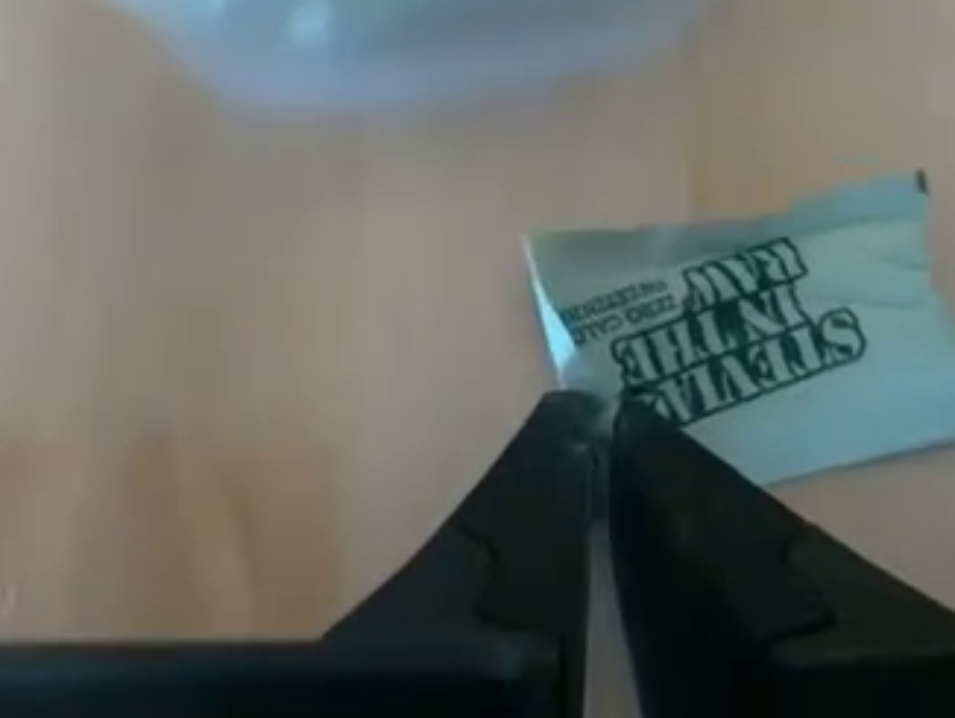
### Would you mind estimating how wide the packet at (768, 326) is? Report lengths in inches.
1.2 inches

### How long is the packet at (768, 326) please? Report lengths in inches.
1.8 inches

### what is distance of the packet at (768, 326) to the camera
Report lengths in inches.
4.2 inches

